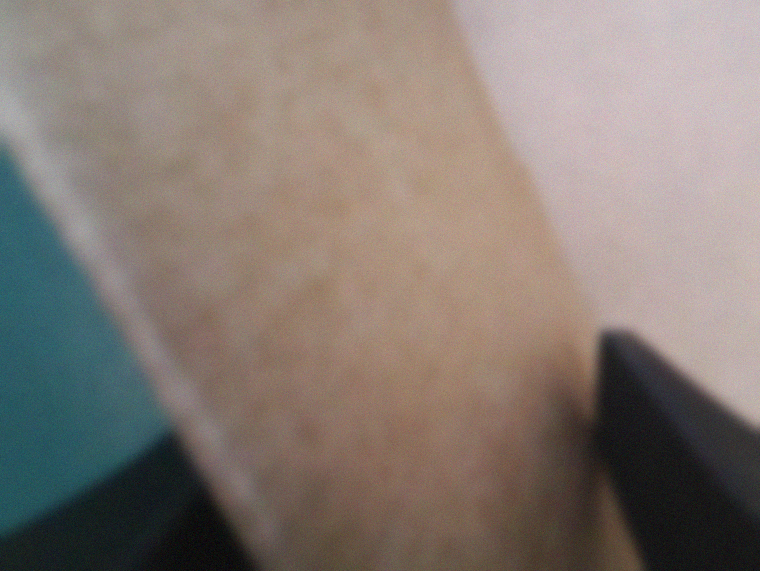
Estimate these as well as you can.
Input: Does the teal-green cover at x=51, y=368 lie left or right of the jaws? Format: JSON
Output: {"result": "left"}
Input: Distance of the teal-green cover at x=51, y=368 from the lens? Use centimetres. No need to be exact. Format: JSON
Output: {"result_cm": 17}
